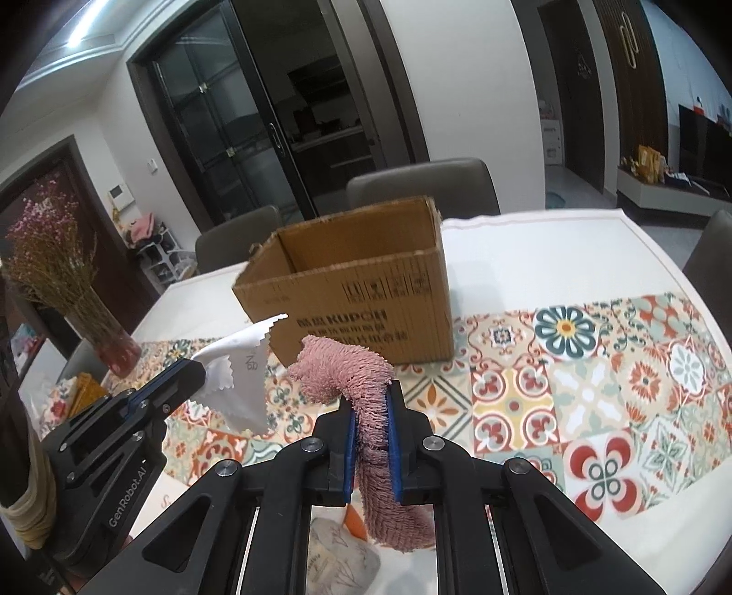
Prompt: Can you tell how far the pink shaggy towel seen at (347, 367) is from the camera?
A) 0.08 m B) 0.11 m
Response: B

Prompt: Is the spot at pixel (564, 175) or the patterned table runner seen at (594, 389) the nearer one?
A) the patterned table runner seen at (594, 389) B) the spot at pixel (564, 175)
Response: A

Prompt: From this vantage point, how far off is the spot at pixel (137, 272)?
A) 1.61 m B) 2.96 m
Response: A

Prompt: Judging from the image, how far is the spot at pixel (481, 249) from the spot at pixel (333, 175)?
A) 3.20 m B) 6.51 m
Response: A

